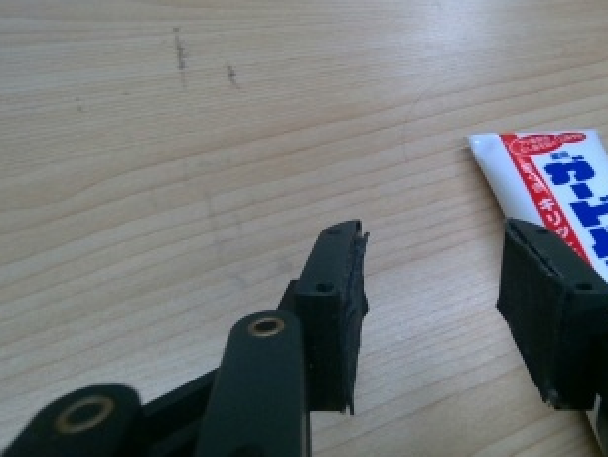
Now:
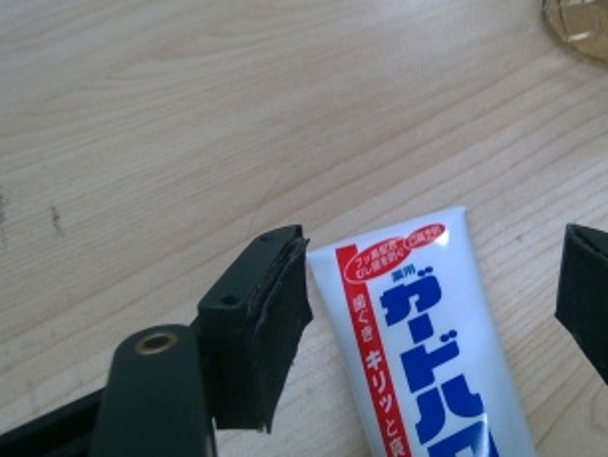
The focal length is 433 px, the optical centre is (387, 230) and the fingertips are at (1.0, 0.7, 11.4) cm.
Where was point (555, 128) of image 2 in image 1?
out of view
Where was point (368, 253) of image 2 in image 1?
[527, 139]
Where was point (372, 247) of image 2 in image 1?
[530, 136]
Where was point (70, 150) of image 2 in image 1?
[246, 27]
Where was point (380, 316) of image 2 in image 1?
[547, 178]
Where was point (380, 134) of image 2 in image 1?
[516, 73]
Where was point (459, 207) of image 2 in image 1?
[592, 130]
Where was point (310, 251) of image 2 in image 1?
[469, 137]
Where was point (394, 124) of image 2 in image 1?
[527, 69]
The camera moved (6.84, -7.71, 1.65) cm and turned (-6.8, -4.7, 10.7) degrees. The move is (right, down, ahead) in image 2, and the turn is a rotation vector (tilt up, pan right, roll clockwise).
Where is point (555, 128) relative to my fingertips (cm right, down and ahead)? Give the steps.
Match in image 1: out of view, so can't triangulate
Depth by eye ≈ 18.6 cm
Right of the camera = (x - centre x) · depth / focal length = (555 - 387) · 18.6 / 433 = 7.2 cm
Down from the camera = (y - centre y) · depth / focal length = (128 - 230) · 18.6 / 433 = -4.4 cm
Offset = (right, down, depth) - fingertips = (7.2, -4.4, 18.6) - (1.0, 0.7, 11.4) = (6.2, -5.1, 7.2) cm
Is that point where the fingertips would close? no
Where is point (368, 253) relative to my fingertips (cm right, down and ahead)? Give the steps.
Match in image 1: (527, 139)
Lens distortion: small
Corrected for the turn = (527, 139) rotated by (6.8, 4.7, -10.7) degrees = (547, 50)
Shift in y = 50 - 253 = -203 px
Pixels from centre = 50 - 230 = -180 px
Depth = (focal length · move down - pixels from centre · move ahead) / shift = (433 · (-7.71) - (-180) · 1.65) / (-203) = (-3338.43 - (-297)) / (-203) = -3041.43 / (-203) = 15.0 cm
Right of the camera = (x - centre x) · depth / focal length = (368 - 387) · 15.0 / 433 = -0.7 cm
Down from the camera = (y - centre y) · depth / focal length = (253 - 230) · 15.0 / 433 = 0.8 cm
Offset = (right, down, depth) - fingertips = (-0.7, 0.8, 15.0) - (1.0, 0.7, 11.4) = (-1.7, 0.1, 3.6) cm
Is that point where the fingertips would close? no
